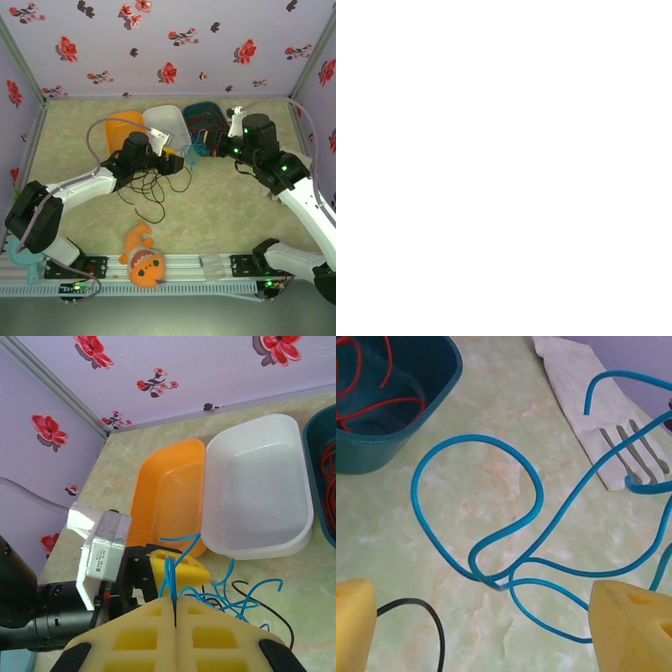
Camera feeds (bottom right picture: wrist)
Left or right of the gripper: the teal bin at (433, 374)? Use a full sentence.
Relative to the gripper, the teal bin at (433, 374) is on the left.
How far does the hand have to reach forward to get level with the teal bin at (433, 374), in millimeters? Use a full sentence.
Measured along the approach axis, the fingertips are short of the teal bin at (433, 374) by 280 mm.
